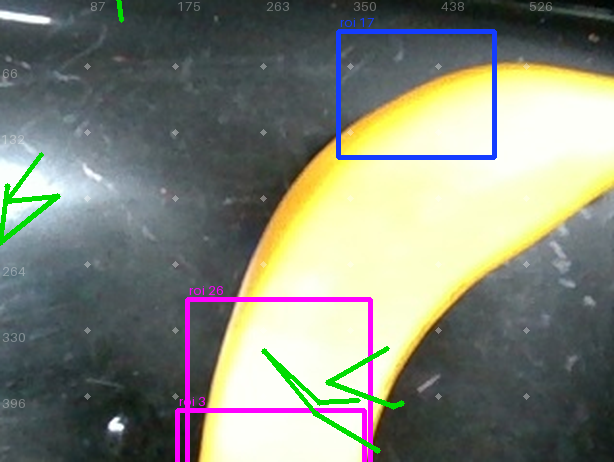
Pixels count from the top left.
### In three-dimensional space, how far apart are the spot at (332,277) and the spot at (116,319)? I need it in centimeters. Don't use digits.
Seven centimetres.

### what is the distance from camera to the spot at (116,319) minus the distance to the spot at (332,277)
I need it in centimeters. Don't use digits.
Four centimetres.

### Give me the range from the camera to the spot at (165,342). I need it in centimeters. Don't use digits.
Seventeen centimetres.

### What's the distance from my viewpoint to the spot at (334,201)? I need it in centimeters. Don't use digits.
Thirteen centimetres.

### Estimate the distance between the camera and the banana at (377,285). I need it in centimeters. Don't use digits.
Thirteen centimetres.

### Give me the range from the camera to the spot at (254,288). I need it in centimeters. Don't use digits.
Thirteen centimetres.

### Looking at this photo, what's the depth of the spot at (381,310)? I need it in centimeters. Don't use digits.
Thirteen centimetres.

